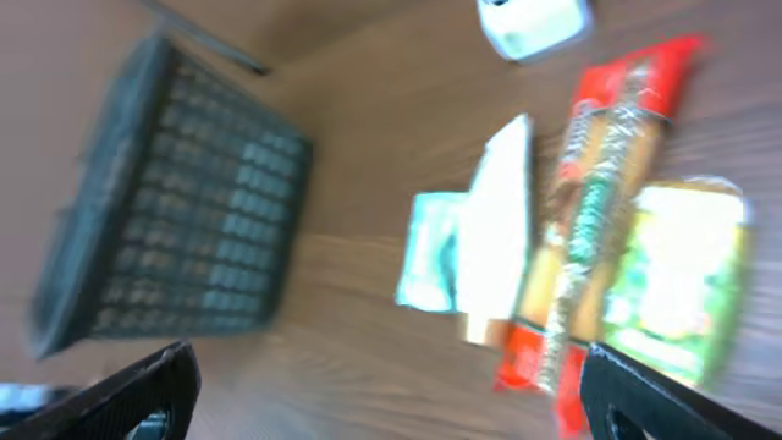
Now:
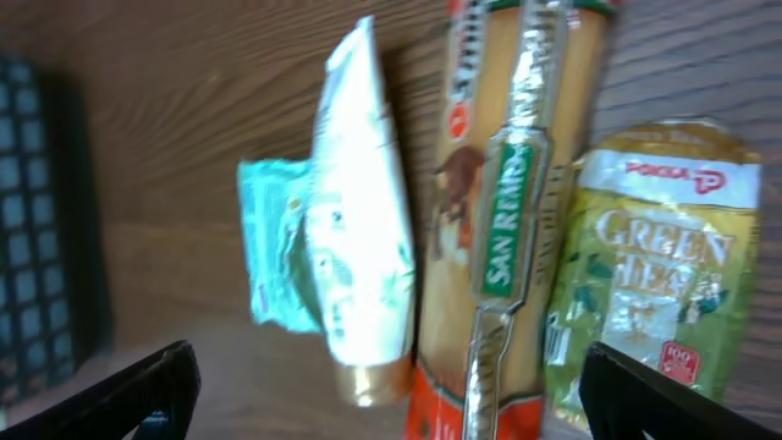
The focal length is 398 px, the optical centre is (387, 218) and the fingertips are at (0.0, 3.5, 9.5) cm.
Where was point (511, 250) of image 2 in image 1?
[589, 235]
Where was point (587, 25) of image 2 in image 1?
[650, 124]
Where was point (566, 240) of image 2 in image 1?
[625, 239]
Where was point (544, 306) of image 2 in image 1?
[606, 279]
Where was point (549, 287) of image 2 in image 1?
[612, 268]
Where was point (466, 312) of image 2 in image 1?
[555, 274]
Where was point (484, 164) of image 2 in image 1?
[577, 189]
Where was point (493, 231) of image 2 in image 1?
[578, 223]
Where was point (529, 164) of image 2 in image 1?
[606, 190]
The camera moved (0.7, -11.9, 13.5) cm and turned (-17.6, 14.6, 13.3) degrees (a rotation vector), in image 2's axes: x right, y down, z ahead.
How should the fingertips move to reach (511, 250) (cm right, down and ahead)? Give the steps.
Same point in image 1: (589, 235)
Lens distortion: small
With the camera's turn undone = (589, 235) rotated by (17.6, -14.6, -13.3) degrees = (465, 80)
Shift in y = 80 - 250 = -170 px
Pixels from centre = 80 - 218 = -138 px
Depth = (focal length * move down - pixels from centre * move ahead) / shift = (398 * (-11.9) - (-138) * 13.5) / (-170) = (-4736.2 - (-1863)) / (-170) = -2873.2 / (-170) = 16.9 cm
Right of the camera = (x - centre x) * depth / focal length = (511 - 387) * 16.9 / 398 = 5.3 cm
Down from the camera = (y - centre y) * depth / focal length = (250 - 218) * 16.9 / 398 = 1.4 cm
Offset = (right, down, depth) - fingertips = (5.3, 1.4, 16.9) - (0.0, 3.5, 9.5) = (5.3, -2.1, 7.4) cm
Would the fingertips close on that exact spot? no
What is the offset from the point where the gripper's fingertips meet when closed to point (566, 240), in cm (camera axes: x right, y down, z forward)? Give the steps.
Same point in image 1: (625, 239)
Lens distortion: small
With the camera's turn undone = (625, 239) rotated by (17.6, -14.6, -13.3) degrees = (496, 78)
Shift in y = 78 - 240 = -162 px
Pixels from centre = 78 - 218 = -140 px
Depth = (focal length * move down - pixels from centre * move ahead) / shift = (398 * (-11.9) - (-140) * 13.5) / (-162) = (-4736.2 - (-1890)) / (-162) = -2846.2 / (-162) = 17.6 cm
Right of the camera = (x - centre x) * depth / focal length = (566 - 387) * 17.6 / 398 = 7.9 cm
Down from the camera = (y - centre y) * depth / focal length = (240 - 218) * 17.6 / 398 = 1.0 cm
Offset = (right, down, depth) - fingertips = (7.9, 1.0, 17.6) - (0.0, 3.5, 9.5) = (7.9, -2.5, 8.1) cm
Would the fingertips close on that exact spot? no
